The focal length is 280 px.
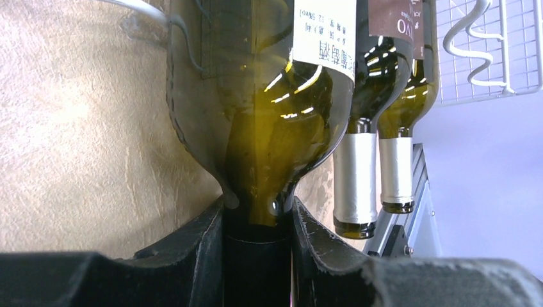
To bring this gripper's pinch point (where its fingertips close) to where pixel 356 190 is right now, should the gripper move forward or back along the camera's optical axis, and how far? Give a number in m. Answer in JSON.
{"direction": "forward", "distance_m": 0.029}

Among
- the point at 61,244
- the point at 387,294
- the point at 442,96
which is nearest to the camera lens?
the point at 387,294

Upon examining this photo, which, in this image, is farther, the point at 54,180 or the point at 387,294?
the point at 54,180

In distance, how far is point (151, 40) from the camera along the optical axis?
0.411 ft

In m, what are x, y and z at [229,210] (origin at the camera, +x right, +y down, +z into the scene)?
(-0.018, 0.021, 0.107)

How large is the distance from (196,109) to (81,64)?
0.05m

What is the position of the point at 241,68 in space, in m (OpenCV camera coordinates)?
(-0.010, -0.026, 0.082)

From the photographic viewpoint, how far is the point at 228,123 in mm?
88

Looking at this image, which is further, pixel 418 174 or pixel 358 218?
pixel 418 174

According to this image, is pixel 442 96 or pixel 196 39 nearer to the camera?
pixel 196 39

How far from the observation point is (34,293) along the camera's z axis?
0.100ft

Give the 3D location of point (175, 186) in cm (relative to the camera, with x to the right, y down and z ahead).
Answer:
(-4.7, 1.5, 13.0)

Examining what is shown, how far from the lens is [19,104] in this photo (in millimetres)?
90

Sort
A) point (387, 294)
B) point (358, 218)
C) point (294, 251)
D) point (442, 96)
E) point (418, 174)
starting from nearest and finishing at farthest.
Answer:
point (387, 294) < point (294, 251) < point (358, 218) < point (442, 96) < point (418, 174)

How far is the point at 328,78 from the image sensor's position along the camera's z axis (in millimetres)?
89

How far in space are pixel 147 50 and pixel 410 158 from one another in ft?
0.74

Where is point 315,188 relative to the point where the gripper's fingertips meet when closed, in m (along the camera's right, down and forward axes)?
(0.040, 0.003, 0.078)

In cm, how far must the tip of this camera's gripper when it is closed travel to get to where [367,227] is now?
7.6

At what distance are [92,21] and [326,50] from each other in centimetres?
9.2

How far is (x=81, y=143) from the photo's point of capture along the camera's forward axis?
102mm

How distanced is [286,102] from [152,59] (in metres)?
0.08

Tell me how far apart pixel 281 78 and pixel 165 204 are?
3.23 inches

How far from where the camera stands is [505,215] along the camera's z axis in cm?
47.7

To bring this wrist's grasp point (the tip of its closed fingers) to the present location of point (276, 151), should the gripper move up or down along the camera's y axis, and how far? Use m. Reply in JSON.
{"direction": "up", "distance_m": 0.025}

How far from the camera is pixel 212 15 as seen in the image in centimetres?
8.3

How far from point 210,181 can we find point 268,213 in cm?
5.6

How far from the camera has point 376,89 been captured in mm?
166
